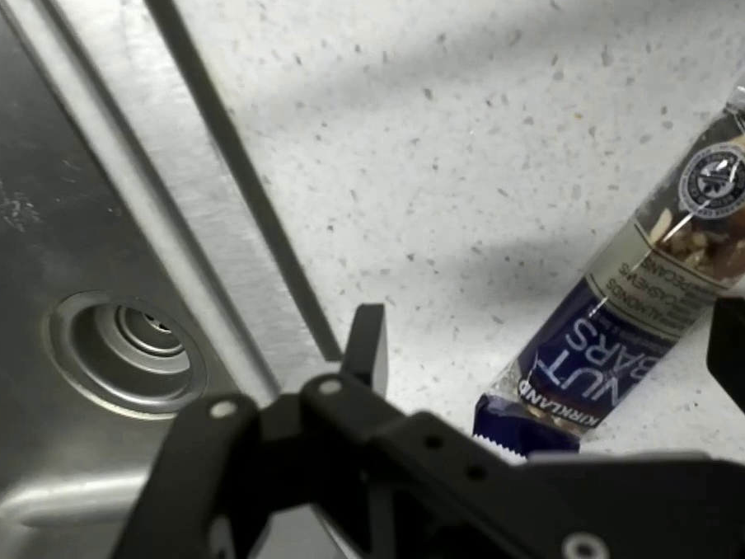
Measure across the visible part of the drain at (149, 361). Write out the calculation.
Actual span ≈ 11.2 cm
Endpoints: (49, 338), (205, 374)
Span in pixels = √((205 - 49)² + (374 - 338)²) = 160 px
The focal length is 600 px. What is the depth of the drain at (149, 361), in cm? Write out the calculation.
Depth = focal length × actual span / span in pixels = 600 × 11.2 / 160 = 42.0 cm
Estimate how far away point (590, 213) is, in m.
0.18
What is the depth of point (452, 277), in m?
0.20
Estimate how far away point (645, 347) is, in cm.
17.9
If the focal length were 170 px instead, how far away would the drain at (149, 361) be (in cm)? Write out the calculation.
Depth = focal length × actual span / span in pixels = 170 × 11.2 / 160 = 11.9 cm
